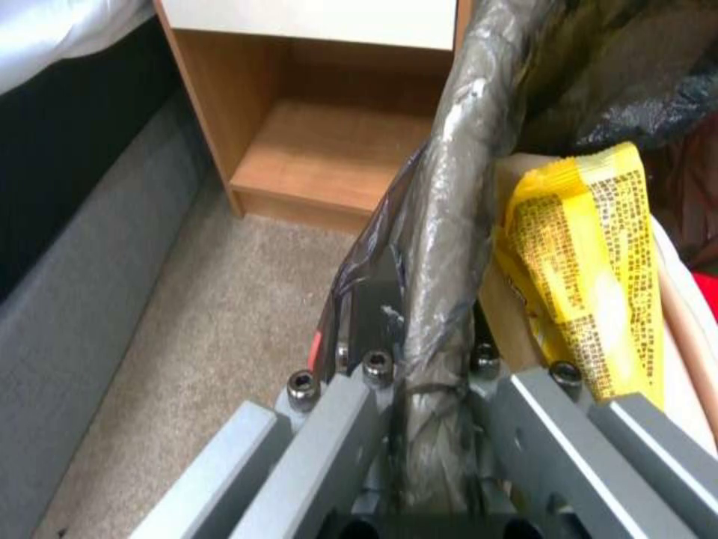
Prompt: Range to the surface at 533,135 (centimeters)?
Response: 19 centimeters.

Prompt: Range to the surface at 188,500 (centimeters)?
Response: 7 centimeters.

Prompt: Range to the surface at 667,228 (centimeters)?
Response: 23 centimeters.

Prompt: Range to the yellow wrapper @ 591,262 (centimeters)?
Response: 16 centimeters.

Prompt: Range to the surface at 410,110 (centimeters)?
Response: 68 centimeters.

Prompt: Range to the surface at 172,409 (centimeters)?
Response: 53 centimeters.

